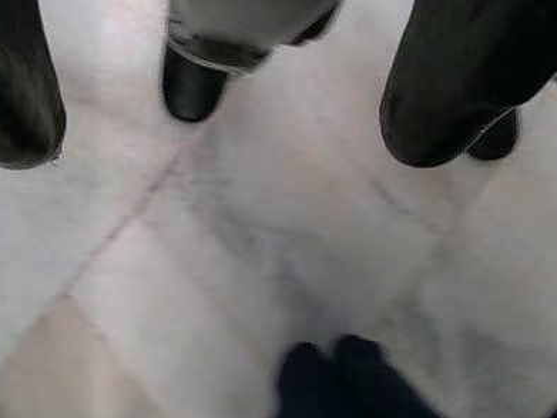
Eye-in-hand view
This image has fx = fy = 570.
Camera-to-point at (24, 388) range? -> 58.6 centimeters.
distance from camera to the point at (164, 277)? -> 60.5 centimeters.
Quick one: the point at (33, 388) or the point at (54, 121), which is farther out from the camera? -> The point at (33, 388).
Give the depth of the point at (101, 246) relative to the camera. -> 59.3 centimeters.
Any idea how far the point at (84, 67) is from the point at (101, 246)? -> 19.1 centimeters.
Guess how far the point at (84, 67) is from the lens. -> 58.1 centimeters.
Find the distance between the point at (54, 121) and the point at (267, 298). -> 54.2 centimeters.
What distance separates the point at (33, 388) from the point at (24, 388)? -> 0.9 centimeters.
